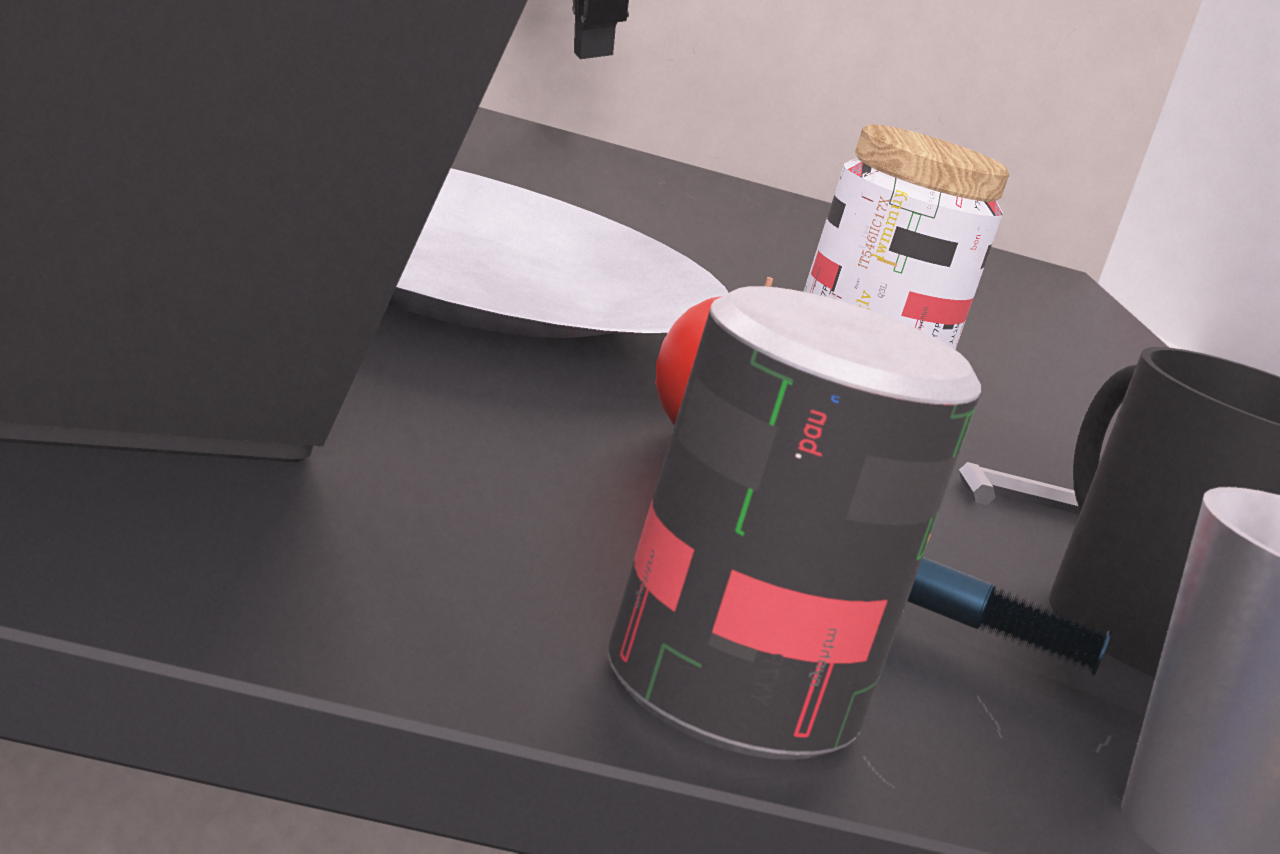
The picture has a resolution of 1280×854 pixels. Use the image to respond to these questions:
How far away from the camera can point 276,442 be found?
0.573 meters

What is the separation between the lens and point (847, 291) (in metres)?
0.822

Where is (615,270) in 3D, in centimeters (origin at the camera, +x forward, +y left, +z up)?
(91.0, 1.2, 7.8)

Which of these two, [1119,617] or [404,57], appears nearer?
[404,57]

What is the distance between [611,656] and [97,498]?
0.153 meters

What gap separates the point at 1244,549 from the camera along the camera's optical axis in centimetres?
46.3

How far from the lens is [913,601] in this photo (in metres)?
0.591

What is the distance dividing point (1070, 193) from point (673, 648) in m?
0.963

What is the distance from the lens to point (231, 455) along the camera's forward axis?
569mm

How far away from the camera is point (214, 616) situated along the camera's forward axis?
46.9 cm

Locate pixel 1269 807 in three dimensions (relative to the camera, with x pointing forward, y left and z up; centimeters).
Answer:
(47.5, -16.4, -9.9)

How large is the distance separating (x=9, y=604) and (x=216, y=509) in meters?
0.094

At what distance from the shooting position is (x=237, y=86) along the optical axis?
1.553 ft

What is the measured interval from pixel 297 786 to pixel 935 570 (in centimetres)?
23.2

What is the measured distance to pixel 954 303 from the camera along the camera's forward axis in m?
0.825

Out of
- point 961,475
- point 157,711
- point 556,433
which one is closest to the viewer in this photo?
point 157,711

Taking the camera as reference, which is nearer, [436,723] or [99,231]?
[436,723]

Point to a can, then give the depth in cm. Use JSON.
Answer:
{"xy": [789, 521], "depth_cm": 45.5}

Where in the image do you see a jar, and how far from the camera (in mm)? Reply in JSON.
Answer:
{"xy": [910, 230], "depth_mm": 806}
